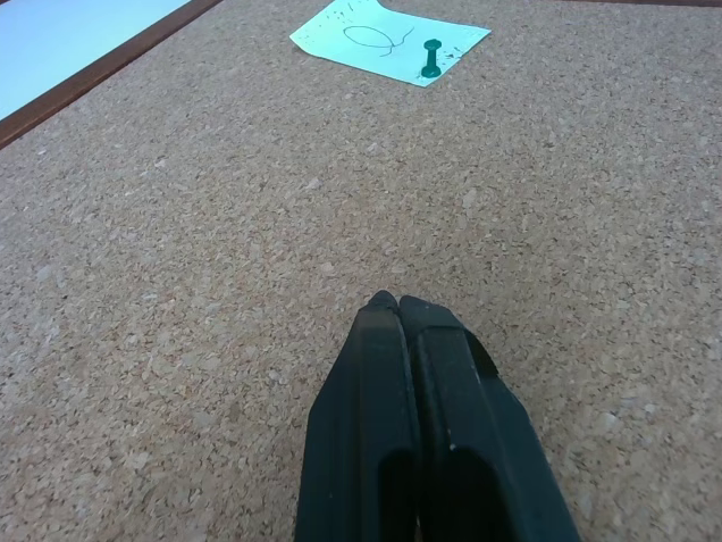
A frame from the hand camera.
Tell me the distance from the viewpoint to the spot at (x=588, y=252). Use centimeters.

12 cm

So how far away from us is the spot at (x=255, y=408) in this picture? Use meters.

0.10 m

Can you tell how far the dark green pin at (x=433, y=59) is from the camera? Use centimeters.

19 cm

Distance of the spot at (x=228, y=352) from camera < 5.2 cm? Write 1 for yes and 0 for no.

0

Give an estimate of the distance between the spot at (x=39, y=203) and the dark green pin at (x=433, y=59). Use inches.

6 in

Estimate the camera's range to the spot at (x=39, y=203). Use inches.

6 in

